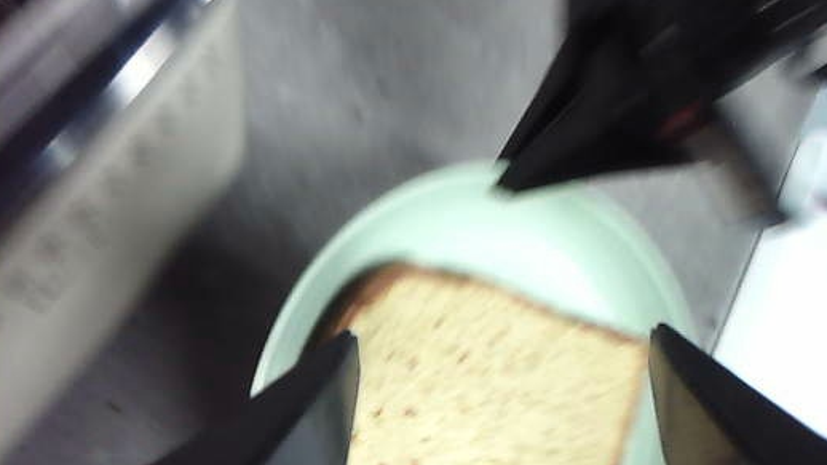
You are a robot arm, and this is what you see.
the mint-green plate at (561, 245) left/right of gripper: right
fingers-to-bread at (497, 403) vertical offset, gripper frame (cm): down by 10.9
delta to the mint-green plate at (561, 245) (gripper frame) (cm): right by 2.2, down by 6.7 and forward by 17.5
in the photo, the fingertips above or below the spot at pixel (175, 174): below
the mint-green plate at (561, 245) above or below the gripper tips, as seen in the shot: above
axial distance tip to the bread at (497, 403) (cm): 12.5
